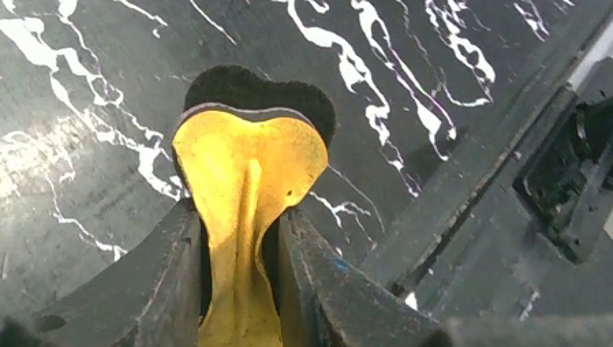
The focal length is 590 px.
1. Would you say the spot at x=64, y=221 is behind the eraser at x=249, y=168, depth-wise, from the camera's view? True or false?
True.
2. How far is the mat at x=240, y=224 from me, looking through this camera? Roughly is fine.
131 millimetres.
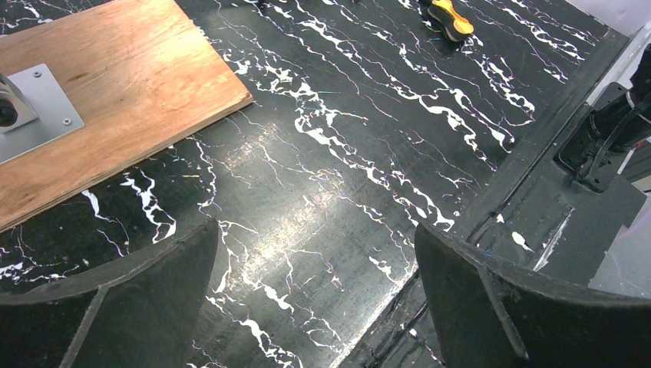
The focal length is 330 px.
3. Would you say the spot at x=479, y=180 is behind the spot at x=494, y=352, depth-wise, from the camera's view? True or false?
True.
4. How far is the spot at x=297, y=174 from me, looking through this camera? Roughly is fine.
371 millimetres.
